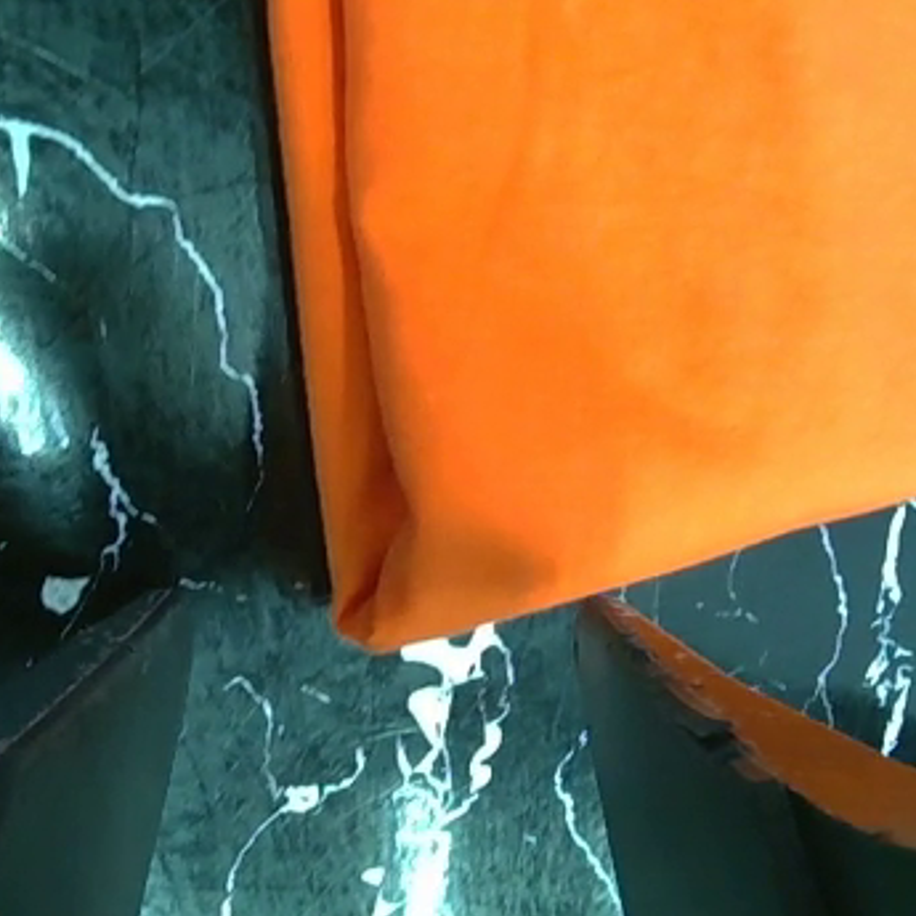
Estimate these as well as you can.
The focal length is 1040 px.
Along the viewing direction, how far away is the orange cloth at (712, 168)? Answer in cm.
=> 16.0 cm
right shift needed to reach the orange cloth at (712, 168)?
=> yes
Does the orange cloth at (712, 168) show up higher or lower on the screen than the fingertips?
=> higher
